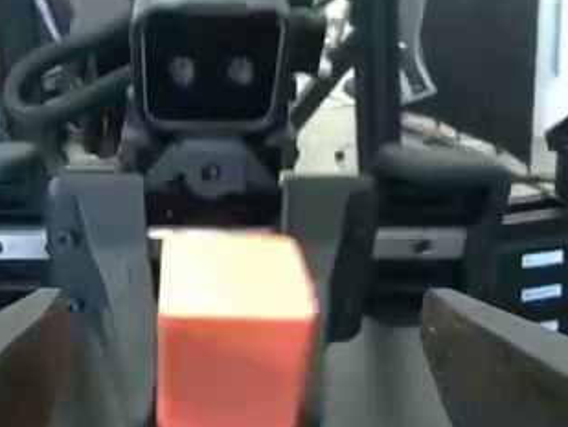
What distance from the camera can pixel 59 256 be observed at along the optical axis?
163 millimetres

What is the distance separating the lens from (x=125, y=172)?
191 mm

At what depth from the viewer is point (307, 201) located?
175mm

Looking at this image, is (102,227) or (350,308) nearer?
(102,227)

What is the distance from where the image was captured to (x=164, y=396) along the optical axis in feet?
0.37

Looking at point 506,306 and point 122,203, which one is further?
point 506,306

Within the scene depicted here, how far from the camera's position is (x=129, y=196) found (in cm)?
16.4

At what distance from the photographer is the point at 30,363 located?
83 millimetres

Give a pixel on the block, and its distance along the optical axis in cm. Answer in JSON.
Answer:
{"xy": [230, 369], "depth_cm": 11.2}

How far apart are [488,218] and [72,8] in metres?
0.24

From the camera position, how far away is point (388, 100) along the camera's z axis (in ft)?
1.94

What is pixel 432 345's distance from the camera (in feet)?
0.36

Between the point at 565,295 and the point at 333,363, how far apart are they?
36.8cm

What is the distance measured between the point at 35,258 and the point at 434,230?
0.433ft

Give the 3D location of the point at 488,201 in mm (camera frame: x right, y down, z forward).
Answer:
(63, -4, 199)

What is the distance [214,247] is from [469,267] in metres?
0.11

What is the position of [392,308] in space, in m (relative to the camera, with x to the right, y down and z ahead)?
(0.038, 0.034, 0.224)

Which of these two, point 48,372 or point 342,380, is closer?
point 48,372
